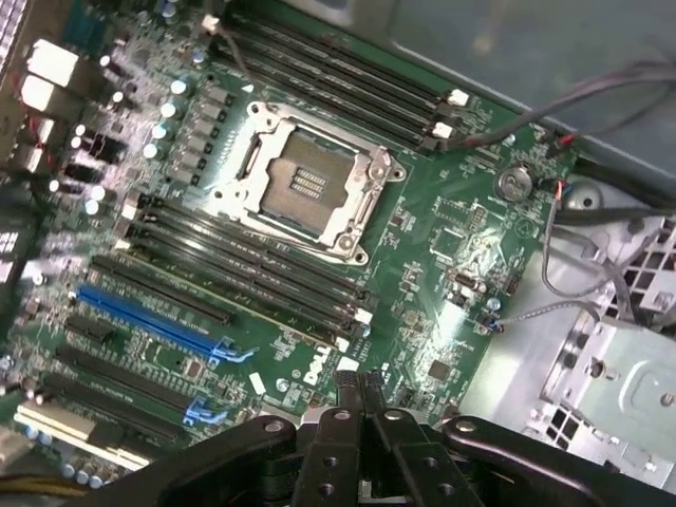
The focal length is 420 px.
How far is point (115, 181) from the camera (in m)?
0.25
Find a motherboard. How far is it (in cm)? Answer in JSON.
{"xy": [266, 224], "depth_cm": 25.4}
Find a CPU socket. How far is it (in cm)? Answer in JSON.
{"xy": [306, 187], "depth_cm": 25.2}
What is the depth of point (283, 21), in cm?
24.7
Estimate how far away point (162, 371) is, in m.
0.26
